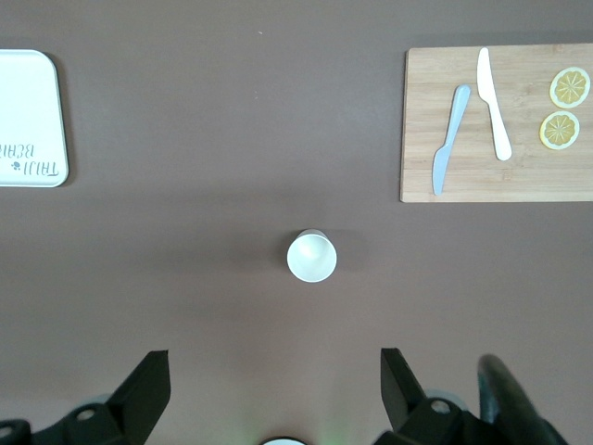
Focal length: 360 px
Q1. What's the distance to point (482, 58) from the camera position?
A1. 55.0 centimetres

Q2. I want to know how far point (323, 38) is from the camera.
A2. 56.0 centimetres

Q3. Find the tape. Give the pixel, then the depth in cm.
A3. tape not visible

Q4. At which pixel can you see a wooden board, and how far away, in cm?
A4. (517, 178), 58.5 centimetres

